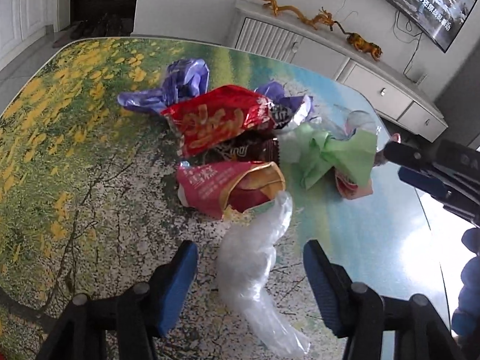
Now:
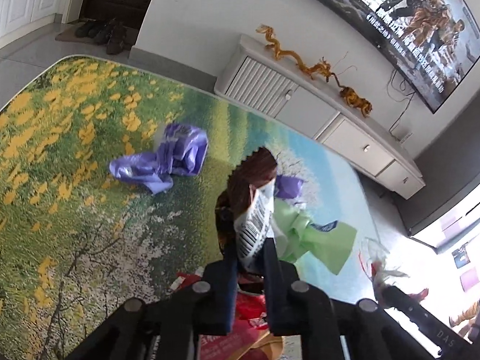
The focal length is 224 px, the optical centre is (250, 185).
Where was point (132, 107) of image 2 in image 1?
[136, 65]
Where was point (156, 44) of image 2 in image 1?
[154, 25]
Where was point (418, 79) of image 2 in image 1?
[423, 22]
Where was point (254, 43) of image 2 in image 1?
[251, 4]
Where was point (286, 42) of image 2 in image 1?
[282, 0]
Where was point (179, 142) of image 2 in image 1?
[181, 71]
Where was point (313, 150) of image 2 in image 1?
[321, 81]
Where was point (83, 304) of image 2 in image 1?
[96, 227]
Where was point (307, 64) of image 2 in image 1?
[307, 16]
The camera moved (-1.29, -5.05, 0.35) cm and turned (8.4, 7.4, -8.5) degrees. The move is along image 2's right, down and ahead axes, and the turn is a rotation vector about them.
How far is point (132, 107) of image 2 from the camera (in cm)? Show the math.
Same point in image 1: (136, 65)
Lens distortion: too large to triangulate
Depth ≈ 22.8 cm
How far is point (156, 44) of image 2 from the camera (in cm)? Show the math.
Same point in image 1: (154, 25)
Lens distortion: too large to triangulate
Depth ≈ 105.2 cm
